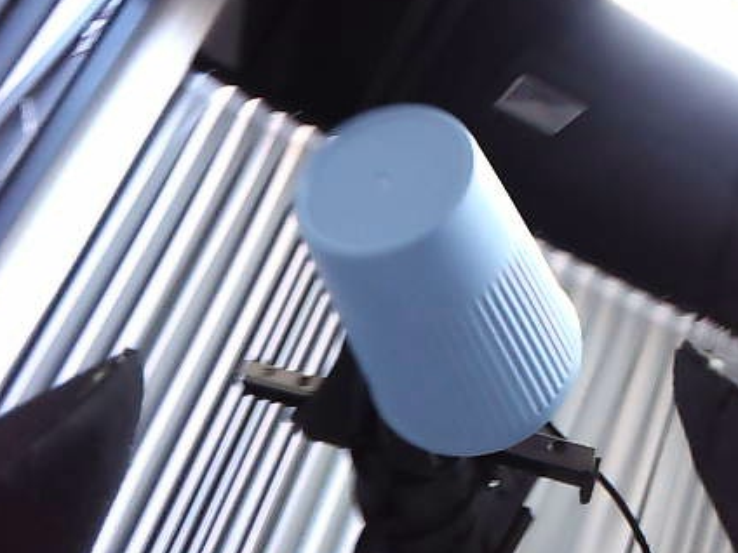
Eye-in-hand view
How wide is the pale blue cup near <460, 322> from the gripper's point of view, in cm? Roughly is fine.
Answer:
7
So how far away from us is the pale blue cup near <460, 322> in this picture, in cm? Roughly is fine.
Answer:
25
